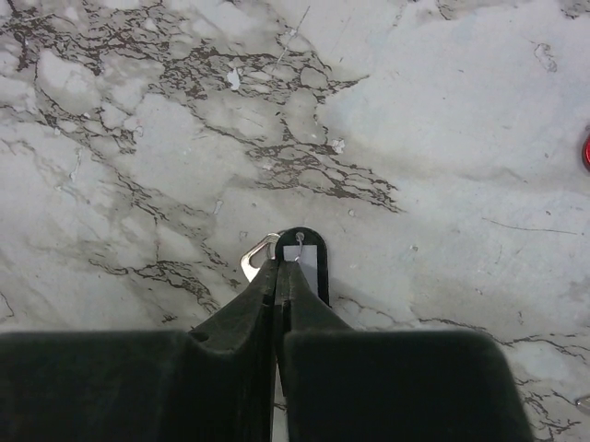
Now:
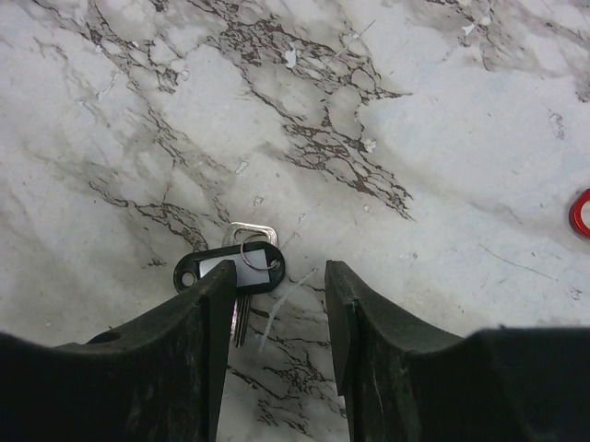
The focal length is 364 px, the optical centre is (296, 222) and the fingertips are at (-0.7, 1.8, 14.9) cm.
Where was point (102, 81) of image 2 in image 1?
[70, 161]
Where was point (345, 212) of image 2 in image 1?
[331, 222]
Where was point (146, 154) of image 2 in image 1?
[128, 219]
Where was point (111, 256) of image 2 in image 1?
[128, 322]
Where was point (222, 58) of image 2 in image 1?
[169, 102]
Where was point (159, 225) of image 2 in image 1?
[160, 283]
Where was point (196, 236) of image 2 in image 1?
[196, 284]
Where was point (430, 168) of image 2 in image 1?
[409, 151]
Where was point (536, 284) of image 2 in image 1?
[558, 244]
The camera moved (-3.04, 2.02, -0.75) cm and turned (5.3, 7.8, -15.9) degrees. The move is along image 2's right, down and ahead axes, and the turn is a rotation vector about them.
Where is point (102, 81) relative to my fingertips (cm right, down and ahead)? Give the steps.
In image 1: (70, 161)
Lens distortion: small
Corrected for the turn = (70, 161) rotated by (-5.3, -7.8, 15.9) degrees = (25, 120)
Shift in x = 25 - 102 = -77 px
Pixels from centre = 25 - 296 = -271 px
Depth = (focal length * move right - pixels from centre * move ahead) / shift = (364 * (-3.04) - (-271) * (-0.75)) / (-77) = (-1106.56 - 203.25) / (-77) = -1309.81 / (-77) = 17.0 cm
Right of the camera: about -9.2 cm
Down from the camera: about -6.7 cm
From the fingertips = (right, down, depth) - fingertips = (-9.2, -6.7, 17.0) - (-0.7, 1.8, 14.9) = (-8.5, -8.5, 2.1) cm
Is that point where the fingertips would close? no
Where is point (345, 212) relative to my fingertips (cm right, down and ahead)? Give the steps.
In image 1: (331, 222)
Lens distortion: small
Corrected for the turn = (331, 222) rotated by (-5.3, -7.8, 15.9) degrees = (276, 258)
Shift in x = 276 - 345 = -69 px
Pixels from centre = 276 - 296 = -20 px
Depth = (focal length * move right - pixels from centre * move ahead) / shift = (364 * (-3.04) - (-20) * (-0.75)) / (-69) = (-1106.56 - 15) / (-69) = -1121.56 / (-69) = 16.3 cm
Right of the camera = (x - centre x) * depth / focal length = (345 - 296) * 16.3 / 364 = 2.2 cm
Down from the camera = (y - centre y) * depth / focal length = (212 - 222) * 16.3 / 364 = -0.4 cm
From the fingertips = (right, down, depth) - fingertips = (2.2, -0.4, 16.3) - (-0.7, 1.8, 14.9) = (2.9, -2.2, 1.4) cm
Is that point where the fingertips would close? no
